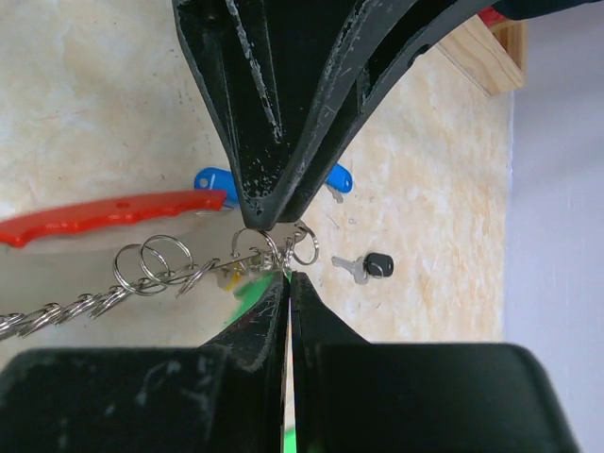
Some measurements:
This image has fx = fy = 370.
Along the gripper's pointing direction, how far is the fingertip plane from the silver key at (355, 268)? Roughly 113 mm.
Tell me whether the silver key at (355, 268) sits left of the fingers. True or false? False
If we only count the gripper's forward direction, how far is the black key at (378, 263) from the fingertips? Approximately 125 mm.
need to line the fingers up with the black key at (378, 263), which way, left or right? Right!
